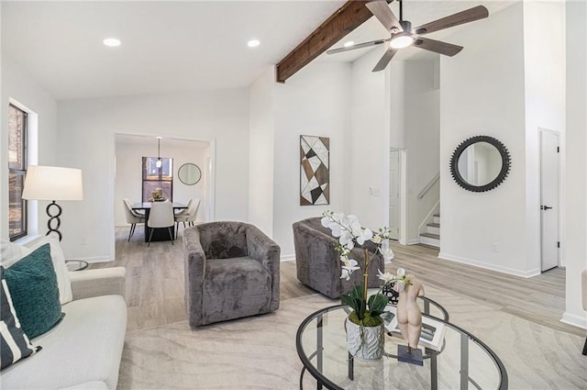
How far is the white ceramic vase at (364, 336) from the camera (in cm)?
145.0
